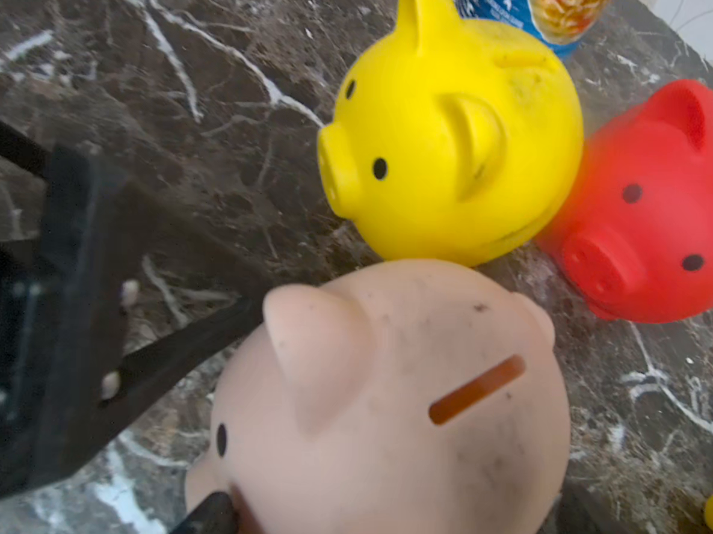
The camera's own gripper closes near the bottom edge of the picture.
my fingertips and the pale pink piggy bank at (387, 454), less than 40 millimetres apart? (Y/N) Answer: Y
